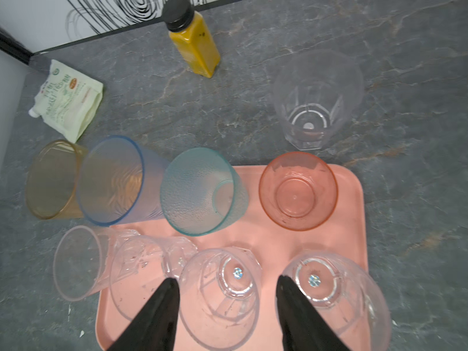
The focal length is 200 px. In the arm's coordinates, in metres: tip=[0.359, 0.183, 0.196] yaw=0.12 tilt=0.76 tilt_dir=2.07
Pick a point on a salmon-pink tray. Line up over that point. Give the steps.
Salmon-pink tray: pixel (274, 244)
Where the gripper would land: (271, 245)
Error right in the image ~ 0.005 m
Error up in the image ~ 0.000 m
Image right, in the arm's axes = (cos(yaw), sin(yaw)) = (cos(0.12), sin(0.12)) = (0.993, 0.120)
Image up, in the arm's axes = (-sin(yaw), cos(yaw)) = (-0.120, 0.993)
Move = error right * image right + error up * image up = 0.005 * (0.993, 0.120) + 0.000 * (-0.120, 0.993) = (0.005, 0.001) m
New position = tip + move = (0.359, 0.183) + (0.005, 0.001) = (0.364, 0.184) m
Distance to move = sqrt(0.005**2 + 0.001**2) = 0.005 m
Lined up to begin with (within 0.02 m)? 0.005 < 0.02, so yes
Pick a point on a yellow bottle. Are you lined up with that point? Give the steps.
Yellow bottle: pixel (189, 33)
Where the gripper would land: (271, 245)
Error right in the image ~ -0.083 m
Error up in the image ~ 0.263 m
Image right, in the arm's axes = (cos(yaw), sin(yaw)) = (cos(0.12), sin(0.12)) = (0.993, 0.120)
Image up, in the arm's axes = (-sin(yaw), cos(yaw)) = (-0.120, 0.993)
Move = error right * image right + error up * image up = -0.083 * (0.993, 0.120) + 0.263 * (-0.120, 0.993) = (-0.114, 0.251) m
New position = tip + move = (0.359, 0.183) + (-0.114, 0.251) = (0.245, 0.434) m
Distance to move = sqrt((-0.114)**2 + 0.251**2) = 0.276 m
Lined up (within 0.02 m)? 0.276 >= 0.02, so no
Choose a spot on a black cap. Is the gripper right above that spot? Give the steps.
Black cap: pixel (177, 16)
Where the gripper would land: (271, 245)
Error right in the image ~ -0.087 m
Error up in the image ~ 0.268 m
Image right, in the arm's axes = (cos(yaw), sin(yaw)) = (cos(0.12), sin(0.12)) = (0.993, 0.120)
Image up, in the arm's axes = (-sin(yaw), cos(yaw)) = (-0.120, 0.993)
Move = error right * image right + error up * image up = -0.087 * (0.993, 0.120) + 0.268 * (-0.120, 0.993) = (-0.119, 0.256) m
New position = tip + move = (0.359, 0.183) + (-0.119, 0.256) = (0.240, 0.439) m
Distance to move = sqrt((-0.119)**2 + 0.256**2) = 0.282 m
Lined up (within 0.02 m)? 0.282 >= 0.02, so no
